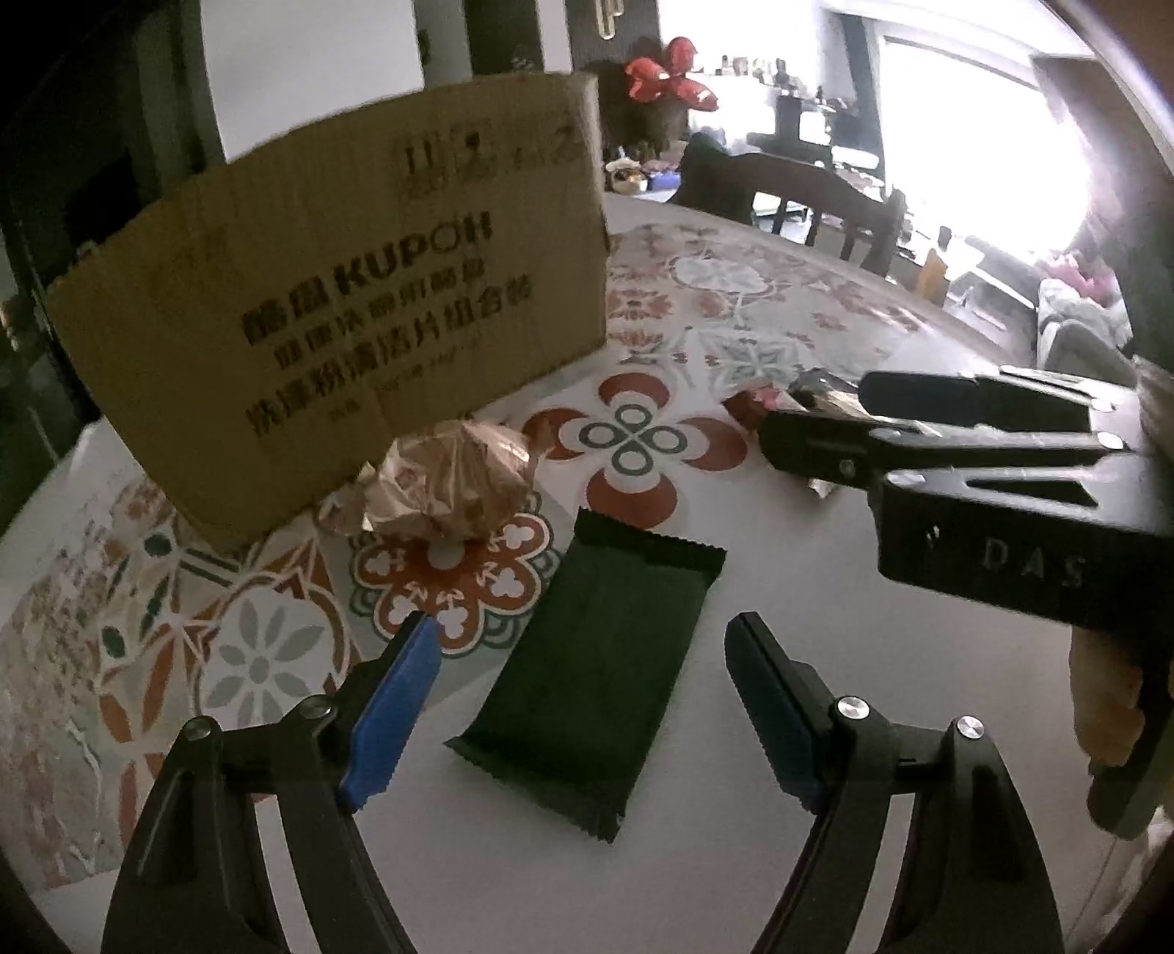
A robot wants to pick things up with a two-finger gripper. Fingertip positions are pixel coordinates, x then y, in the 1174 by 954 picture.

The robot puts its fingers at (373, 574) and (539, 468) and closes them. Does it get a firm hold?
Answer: Yes

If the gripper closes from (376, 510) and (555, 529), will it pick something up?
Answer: No

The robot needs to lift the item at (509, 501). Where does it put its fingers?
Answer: [[364, 576], [547, 465]]

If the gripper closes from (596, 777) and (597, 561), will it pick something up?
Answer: No

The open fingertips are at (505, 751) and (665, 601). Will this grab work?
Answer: No

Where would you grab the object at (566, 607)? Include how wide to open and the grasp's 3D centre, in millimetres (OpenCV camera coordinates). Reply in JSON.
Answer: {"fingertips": [[496, 618], [710, 700]], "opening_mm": 71, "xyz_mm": [5, 48, 128]}

